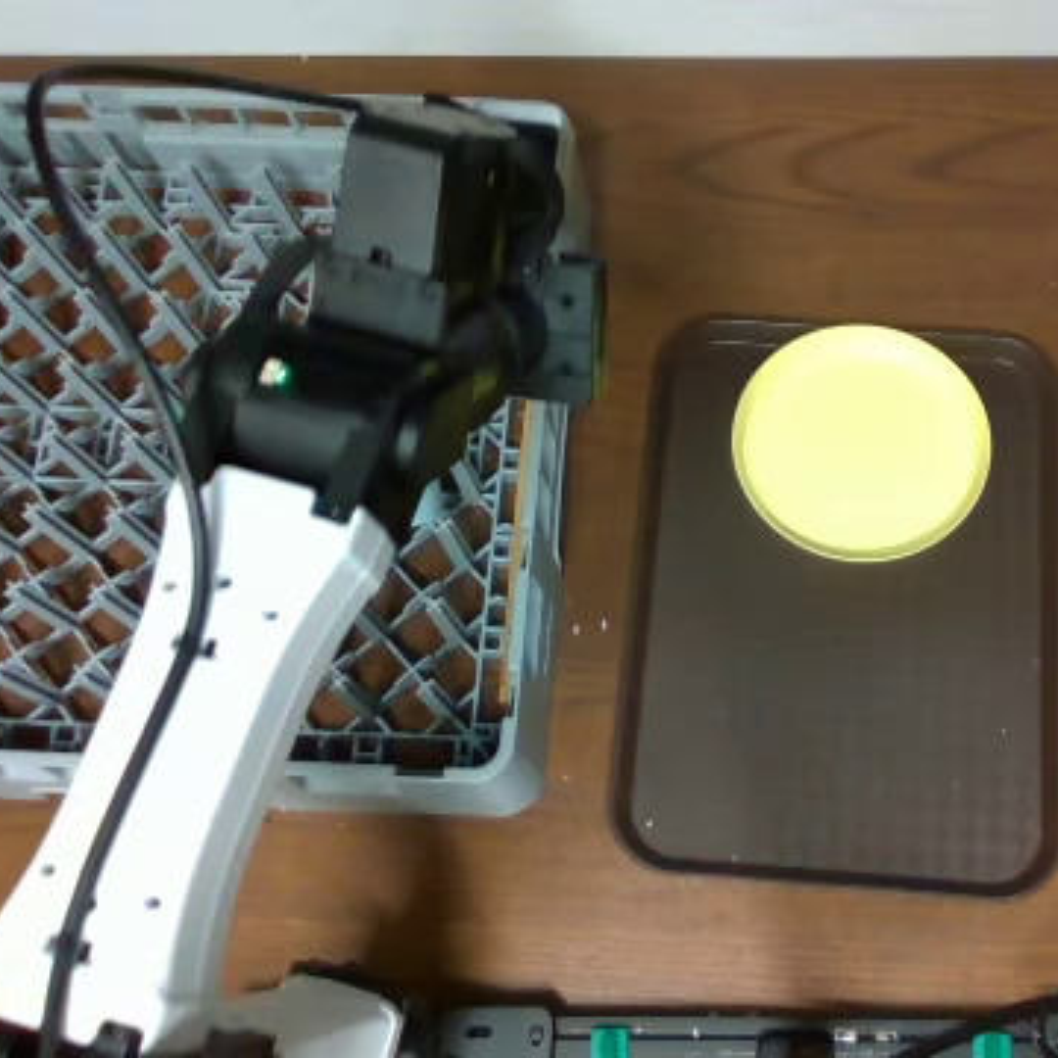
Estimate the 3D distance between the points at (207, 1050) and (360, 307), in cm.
26.6
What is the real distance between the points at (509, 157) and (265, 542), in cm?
17.4
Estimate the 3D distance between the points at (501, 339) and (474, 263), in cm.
5.6
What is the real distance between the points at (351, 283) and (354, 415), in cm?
6.9
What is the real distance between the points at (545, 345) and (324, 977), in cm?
34.6
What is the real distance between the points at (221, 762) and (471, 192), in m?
0.219
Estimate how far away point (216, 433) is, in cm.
44.0
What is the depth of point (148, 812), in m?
0.404
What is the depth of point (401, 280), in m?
0.481
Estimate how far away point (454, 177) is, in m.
0.481
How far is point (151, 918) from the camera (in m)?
0.397
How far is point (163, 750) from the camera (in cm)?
41.0
